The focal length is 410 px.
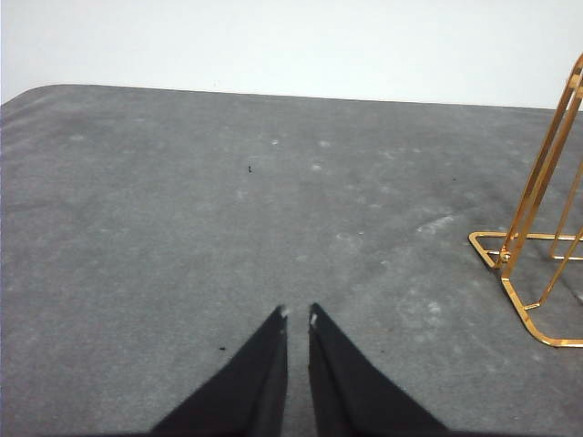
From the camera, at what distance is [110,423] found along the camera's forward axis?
0.701 feet

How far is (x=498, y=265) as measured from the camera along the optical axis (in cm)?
33.4

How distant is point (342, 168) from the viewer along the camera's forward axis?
48.4 centimetres

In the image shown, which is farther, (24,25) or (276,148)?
(24,25)

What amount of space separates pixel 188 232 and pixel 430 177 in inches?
11.08

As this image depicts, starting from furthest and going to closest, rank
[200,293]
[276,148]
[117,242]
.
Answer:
[276,148] → [117,242] → [200,293]

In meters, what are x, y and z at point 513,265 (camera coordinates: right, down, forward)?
(0.163, 0.036, 0.317)

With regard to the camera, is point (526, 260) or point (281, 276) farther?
point (526, 260)

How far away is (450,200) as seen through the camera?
1.425 ft

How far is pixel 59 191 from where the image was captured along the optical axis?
1.319ft

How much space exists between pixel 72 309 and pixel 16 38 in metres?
0.579

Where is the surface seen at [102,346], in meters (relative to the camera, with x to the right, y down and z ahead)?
(-0.120, 0.078, 0.254)

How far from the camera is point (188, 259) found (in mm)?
327

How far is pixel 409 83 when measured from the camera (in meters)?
0.710

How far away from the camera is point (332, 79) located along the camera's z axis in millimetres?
700

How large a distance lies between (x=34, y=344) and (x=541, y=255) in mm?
392

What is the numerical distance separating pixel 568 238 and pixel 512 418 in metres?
0.227
